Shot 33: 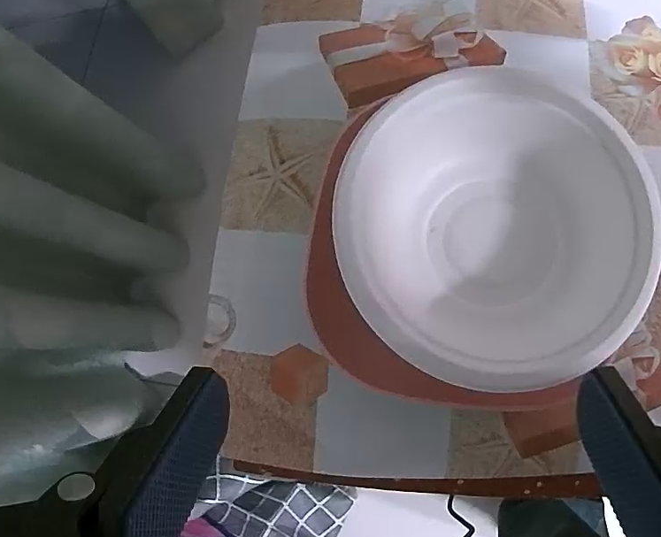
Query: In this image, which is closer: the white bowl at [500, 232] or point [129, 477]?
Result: point [129, 477]
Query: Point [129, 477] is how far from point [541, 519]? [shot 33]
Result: 55.7 cm
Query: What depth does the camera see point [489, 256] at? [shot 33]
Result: 23.2 cm
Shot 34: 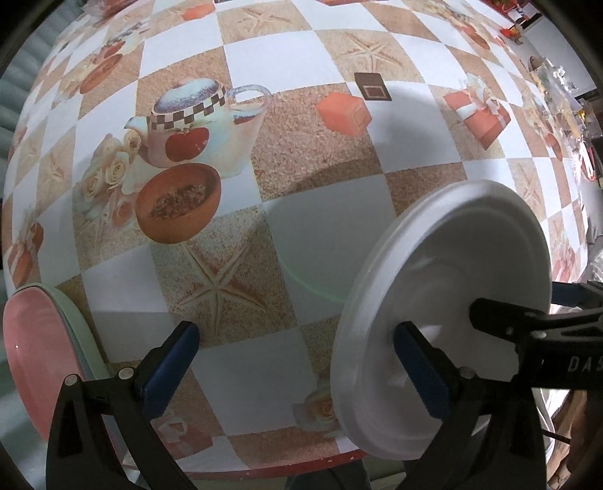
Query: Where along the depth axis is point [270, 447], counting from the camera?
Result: 12.1 cm
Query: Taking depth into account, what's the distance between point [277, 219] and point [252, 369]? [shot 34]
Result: 8.6 cm
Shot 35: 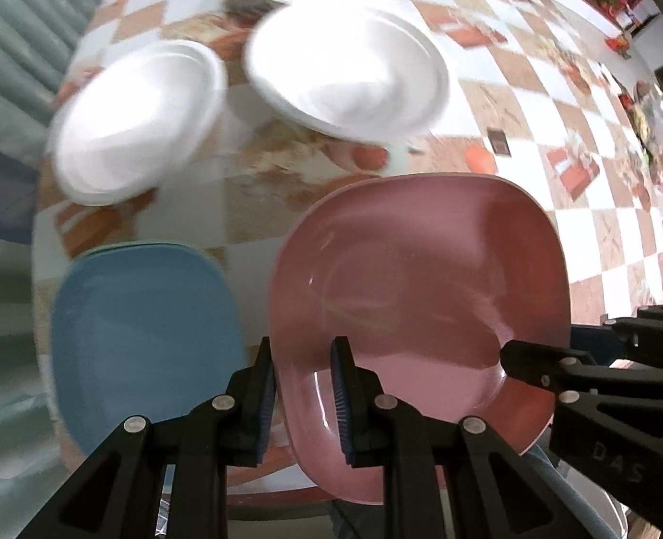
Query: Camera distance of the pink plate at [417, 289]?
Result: 12.4 cm
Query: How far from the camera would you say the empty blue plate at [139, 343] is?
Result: 16.0 cm
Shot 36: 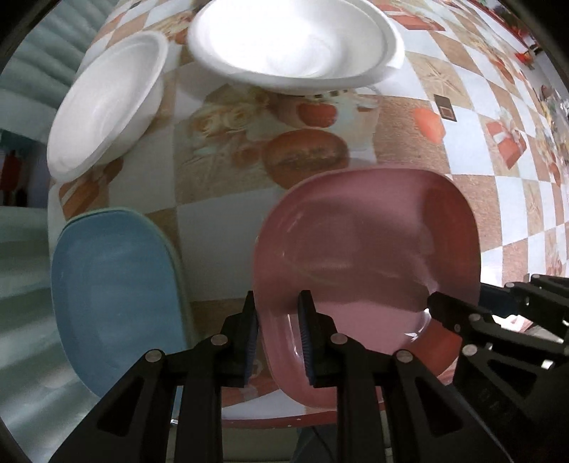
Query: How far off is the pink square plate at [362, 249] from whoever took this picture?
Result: 11.6 cm
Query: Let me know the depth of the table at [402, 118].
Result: 11.6 cm
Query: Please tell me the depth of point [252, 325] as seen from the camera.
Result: 8.5 cm
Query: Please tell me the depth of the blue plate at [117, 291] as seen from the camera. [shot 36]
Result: 13.6 cm
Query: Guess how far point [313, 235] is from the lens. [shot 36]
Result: 11.5 cm
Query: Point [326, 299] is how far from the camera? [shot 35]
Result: 11.9 cm
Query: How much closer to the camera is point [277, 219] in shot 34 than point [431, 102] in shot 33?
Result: 9.1 cm
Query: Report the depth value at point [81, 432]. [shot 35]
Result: 12.8 cm
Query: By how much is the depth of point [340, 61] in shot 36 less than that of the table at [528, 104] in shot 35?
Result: 9.3 cm
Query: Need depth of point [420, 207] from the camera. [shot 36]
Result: 11.3 cm
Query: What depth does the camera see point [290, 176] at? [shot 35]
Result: 18.5 cm
